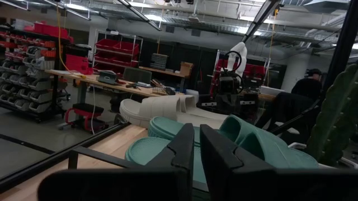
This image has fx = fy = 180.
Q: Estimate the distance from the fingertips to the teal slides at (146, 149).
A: That's about 0.118 m.
